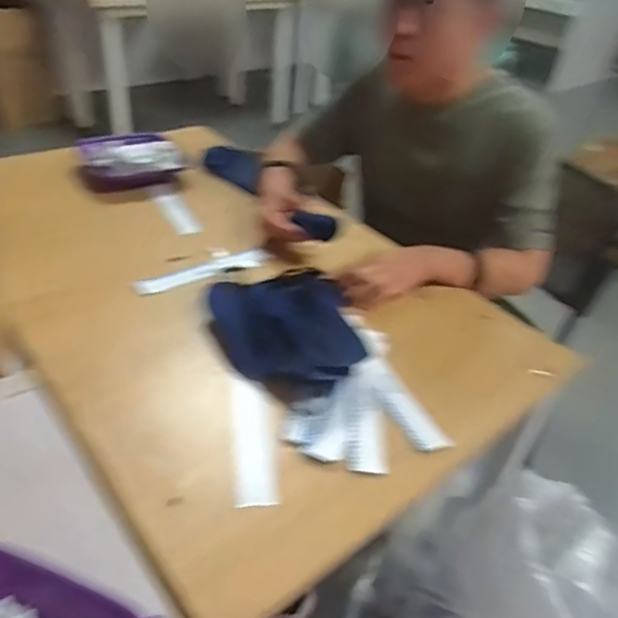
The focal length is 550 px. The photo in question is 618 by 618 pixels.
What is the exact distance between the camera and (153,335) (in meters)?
0.734

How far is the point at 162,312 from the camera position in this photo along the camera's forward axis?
0.769 metres

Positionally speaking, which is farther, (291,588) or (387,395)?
(387,395)

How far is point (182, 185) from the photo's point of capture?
107.9 cm

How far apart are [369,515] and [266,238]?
0.524 m

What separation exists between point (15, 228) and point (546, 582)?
2.867ft

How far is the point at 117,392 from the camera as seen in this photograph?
65.3 centimetres

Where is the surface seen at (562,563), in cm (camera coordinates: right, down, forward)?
(37.8, 37.9, 82.5)

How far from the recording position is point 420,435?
2.040 feet

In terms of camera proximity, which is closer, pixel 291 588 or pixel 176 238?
pixel 291 588

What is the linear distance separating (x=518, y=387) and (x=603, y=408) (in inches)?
63.73

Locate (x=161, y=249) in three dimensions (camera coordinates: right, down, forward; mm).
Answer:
(-235, -96, 886)

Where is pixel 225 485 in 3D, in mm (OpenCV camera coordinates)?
(-84, 177, 555)

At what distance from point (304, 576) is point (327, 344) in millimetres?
272

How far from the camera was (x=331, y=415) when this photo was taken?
2.080ft

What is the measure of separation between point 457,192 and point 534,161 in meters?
0.140

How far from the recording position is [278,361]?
67.3cm

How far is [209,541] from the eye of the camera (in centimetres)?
50.5

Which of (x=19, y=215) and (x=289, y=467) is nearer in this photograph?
(x=289, y=467)

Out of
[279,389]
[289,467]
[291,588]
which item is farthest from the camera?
[279,389]

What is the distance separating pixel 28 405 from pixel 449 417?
0.476m

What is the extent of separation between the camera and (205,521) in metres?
0.521

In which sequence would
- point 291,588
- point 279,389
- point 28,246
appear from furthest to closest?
1. point 28,246
2. point 279,389
3. point 291,588
